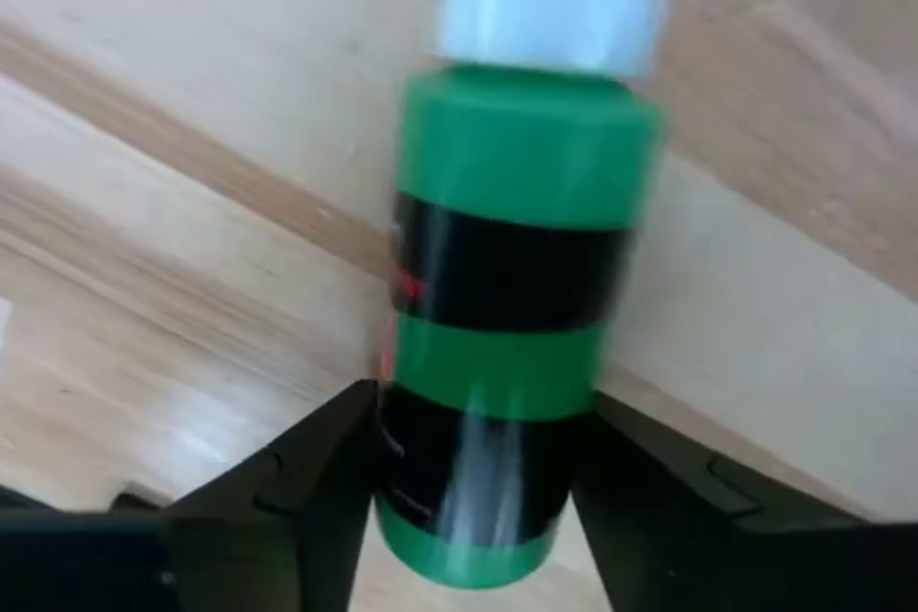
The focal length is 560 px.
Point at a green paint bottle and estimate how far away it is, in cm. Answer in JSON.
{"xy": [529, 133], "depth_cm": 6.4}
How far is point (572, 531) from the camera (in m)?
0.13
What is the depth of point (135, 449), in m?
0.13
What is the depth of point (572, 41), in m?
0.07
